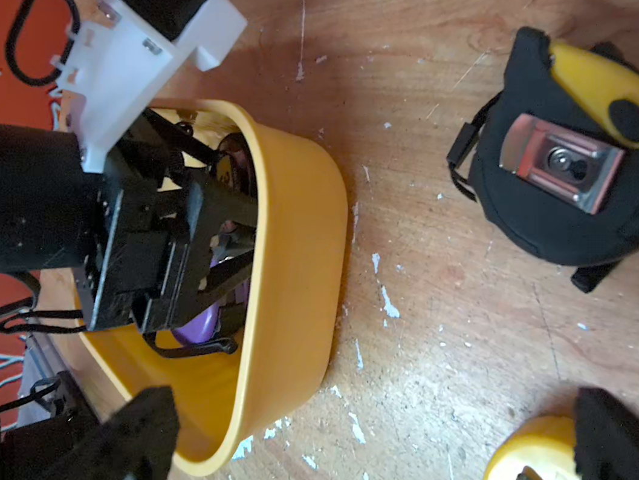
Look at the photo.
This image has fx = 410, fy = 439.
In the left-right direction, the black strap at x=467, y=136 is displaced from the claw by 1.3 in to the right.
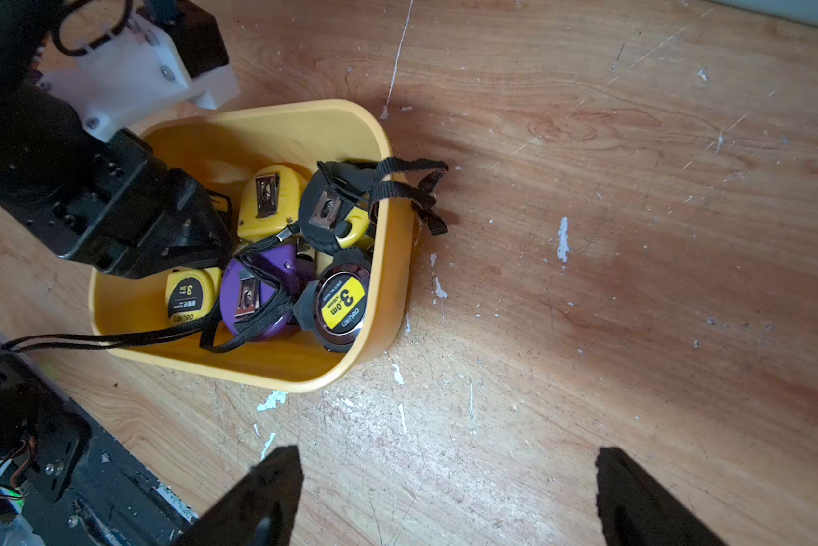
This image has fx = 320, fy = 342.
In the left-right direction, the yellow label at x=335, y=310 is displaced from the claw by 3.0 in to the left.
